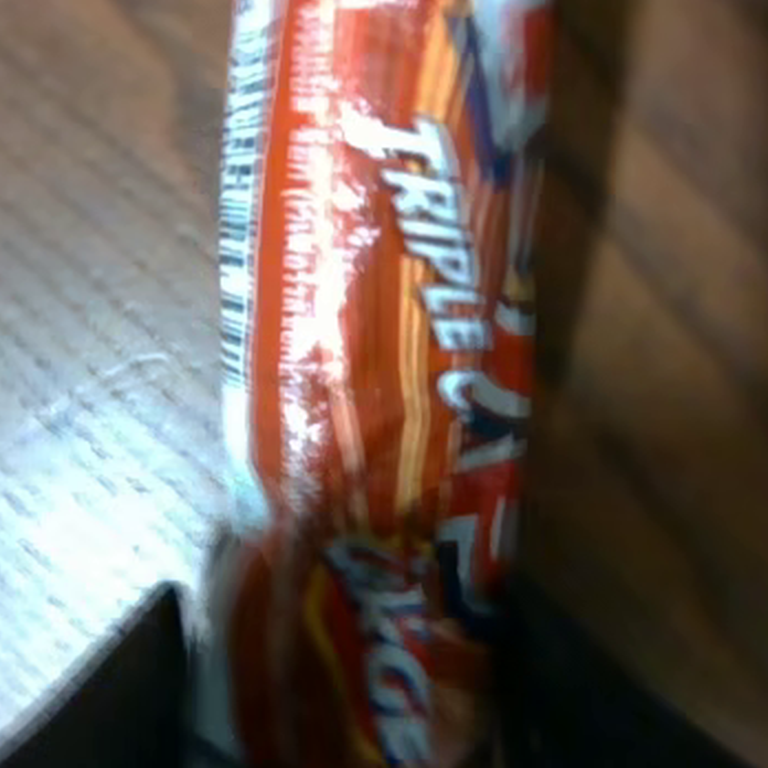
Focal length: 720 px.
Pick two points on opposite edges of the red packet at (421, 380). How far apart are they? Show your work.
Real span ≈ 3.4 cm
Endpoints: (224, 369), (533, 387)
Span in the image = √((533 - 224)² + (387 - 369)²) = 310 px
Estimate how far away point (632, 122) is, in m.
0.086
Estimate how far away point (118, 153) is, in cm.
9.5
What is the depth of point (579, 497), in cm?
9.3
